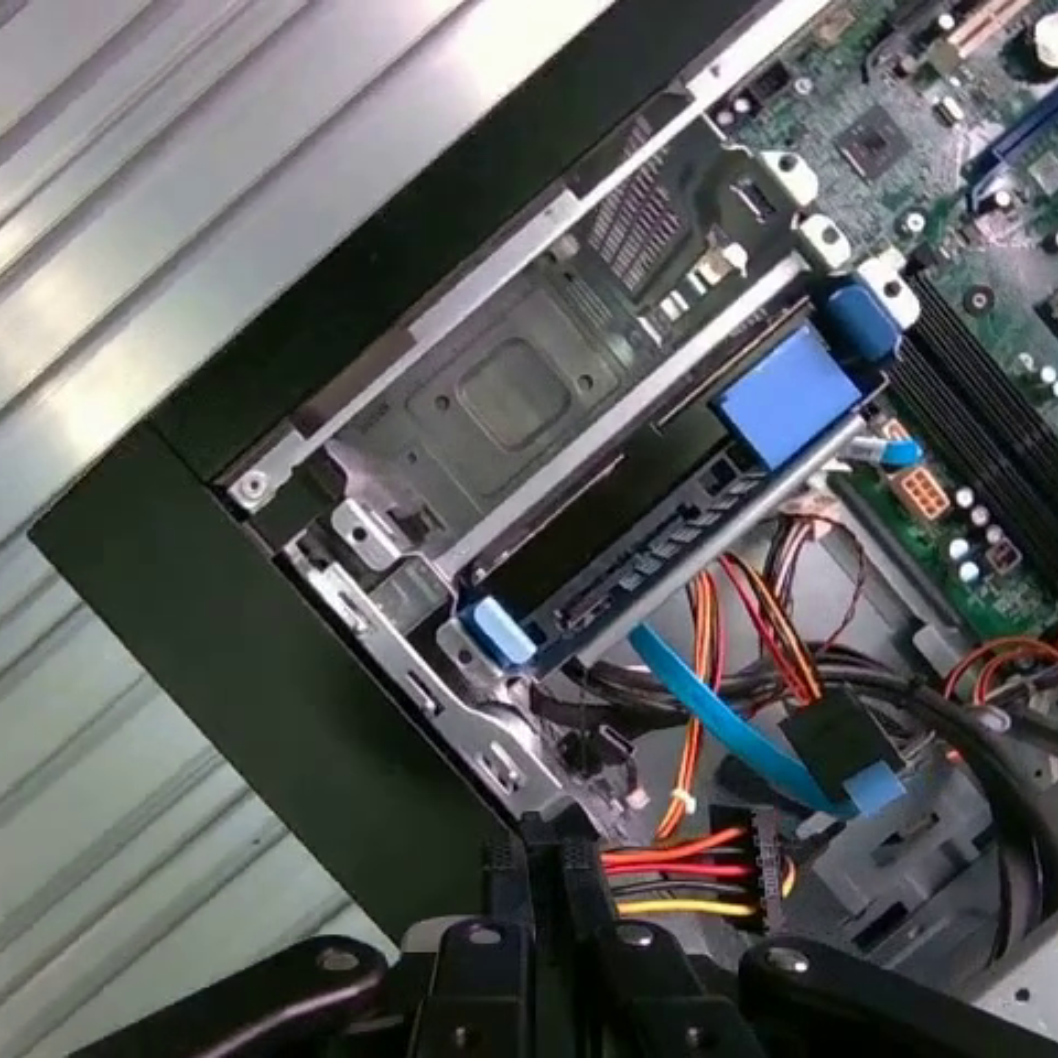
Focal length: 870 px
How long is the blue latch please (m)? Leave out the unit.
0.019

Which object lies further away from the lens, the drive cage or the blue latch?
drive cage

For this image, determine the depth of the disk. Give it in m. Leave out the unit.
0.205

